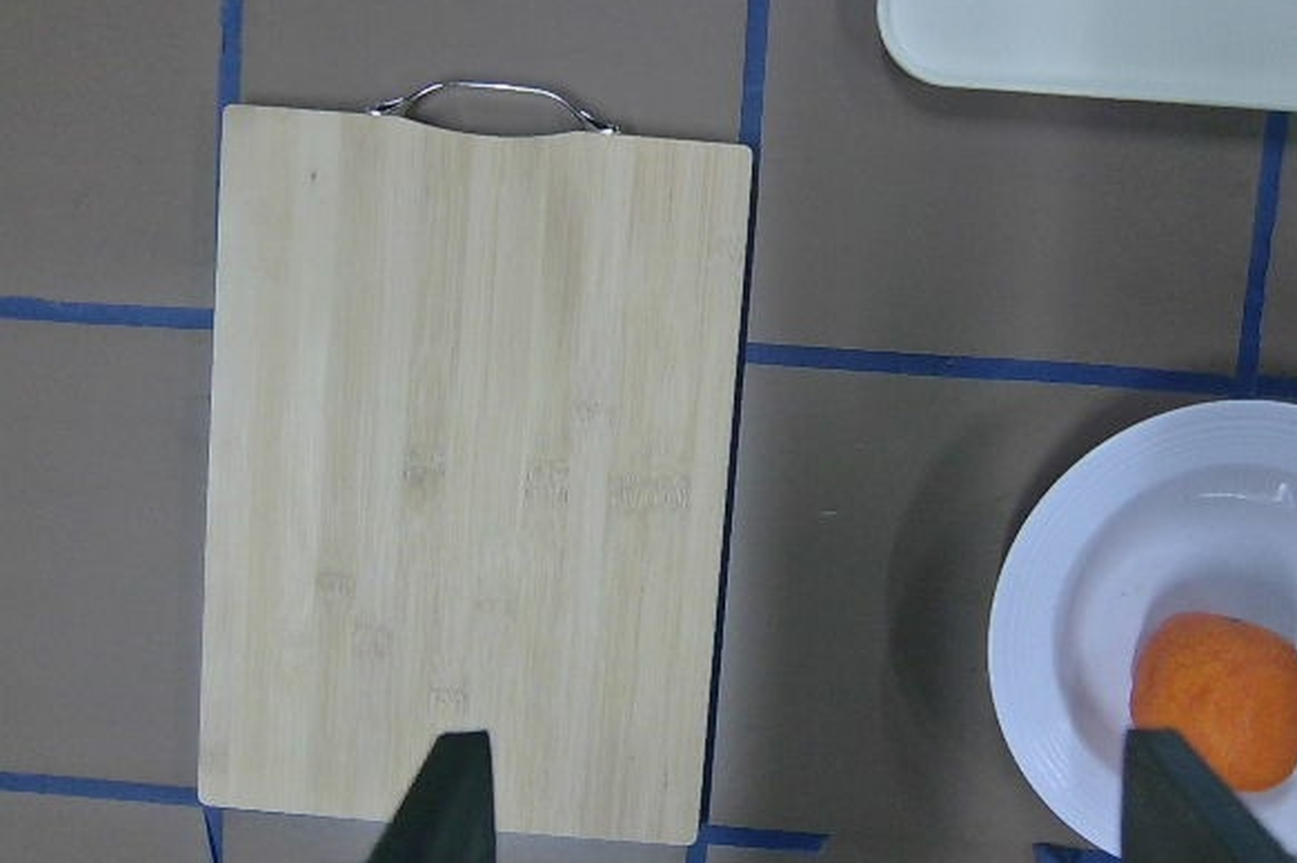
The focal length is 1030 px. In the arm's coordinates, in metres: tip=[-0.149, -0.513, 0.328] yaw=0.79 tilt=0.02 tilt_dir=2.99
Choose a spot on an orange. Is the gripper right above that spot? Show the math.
Orange: pixel (1224, 681)
Spot straight below the gripper: (754, 445)
Error right in the image ≈ 0.198 m
Error up in the image ≈ -0.094 m
Image right, in the arm's axes = (cos(yaw), sin(yaw)) = (cos(0.79), sin(0.79)) = (0.704, 0.710)
Image up, in the arm's axes = (-sin(yaw), cos(yaw)) = (-0.710, 0.704)
Move = error right × image right + error up × image up = 0.198 × (0.704, 0.710) + (-0.094) × (-0.710, 0.704) = (0.206, 0.074) m
Target = tip + move = (-0.149, -0.513) + (0.206, 0.074) = (0.057, -0.439) m
Length of the move = √(0.206² + 0.074²) = 0.219 m
Lined up (within 0.02 m)? 0.219 ≥ 0.02, so no
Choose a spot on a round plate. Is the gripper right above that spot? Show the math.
Round plate: pixel (1224, 506)
Spot straight below the gripper: (754, 445)
Error right in the image ≈ 0.220 m
Error up in the image ≈ -0.029 m
Image right, in the arm's axes = (cos(yaw), sin(yaw)) = (cos(0.79), sin(0.79)) = (0.704, 0.710)
Image up, in the arm's axes = (-sin(yaw), cos(yaw)) = (-0.710, 0.704)
Move = error right × image right + error up × image up = 0.220 × (0.704, 0.710) + (-0.029) × (-0.710, 0.704) = (0.175, 0.136) m
Target = tip + move = (-0.149, -0.513) + (0.175, 0.136) = (0.026, -0.377) m
Length of the move = √(0.175² + 0.136²) = 0.222 m
Lined up (within 0.02 m)? 0.222 ≥ 0.02, so no
